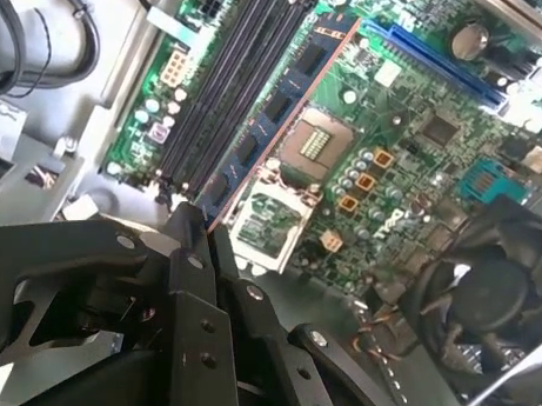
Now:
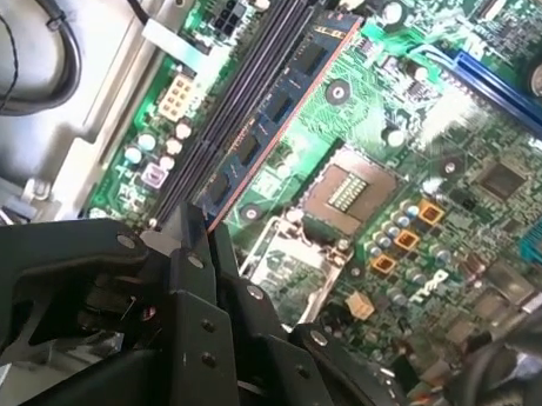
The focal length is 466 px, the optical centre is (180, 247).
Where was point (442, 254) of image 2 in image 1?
[395, 193]
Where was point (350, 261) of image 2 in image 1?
[321, 202]
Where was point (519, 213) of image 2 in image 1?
[456, 158]
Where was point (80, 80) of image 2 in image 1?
[98, 59]
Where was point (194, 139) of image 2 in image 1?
[189, 102]
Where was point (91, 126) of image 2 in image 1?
[107, 96]
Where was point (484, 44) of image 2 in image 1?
[414, 18]
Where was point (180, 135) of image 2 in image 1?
[178, 98]
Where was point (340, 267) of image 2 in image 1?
[312, 207]
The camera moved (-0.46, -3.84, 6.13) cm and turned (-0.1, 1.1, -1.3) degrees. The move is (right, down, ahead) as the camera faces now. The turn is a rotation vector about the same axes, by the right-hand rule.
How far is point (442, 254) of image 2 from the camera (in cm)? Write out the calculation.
Match in image 1: (395, 193)
Lens distortion: small
Corrected for the turn = (395, 193) rotated by (0.1, -1.1, 1.3) degrees = (385, 197)
Shift in x = 385 − 442 = -57 px
Pixels from centre = 385 − 180 = 205 px
Depth = (focal length × move right − pixels from centre × move ahead) ÷ shift = (466 × (-0.46) − 205 × 6.13) ÷ (-57) = (-214.36 − 1256.65) ÷ (-57) = -1471.01 ÷ (-57) = 25.8 cm
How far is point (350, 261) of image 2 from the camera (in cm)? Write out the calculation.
Match in image 1: (321, 202)
Lens distortion: small
Corrected for the turn = (321, 202) rotated by (0.1, -1.1, 1.3) degrees = (312, 205)
Shift in y = 205 − 261 = -56 px
Pixels from centre = 205 − 247 = -42 px
Depth = (focal length × move down − pixels from centre × move ahead) ÷ shift = (466 × (-3.84) − (-42) × 6.13) ÷ (-56) = (-1789.44 − (-257.46)) ÷ (-56) = -1531.98 ÷ (-56) = 27.4 cm
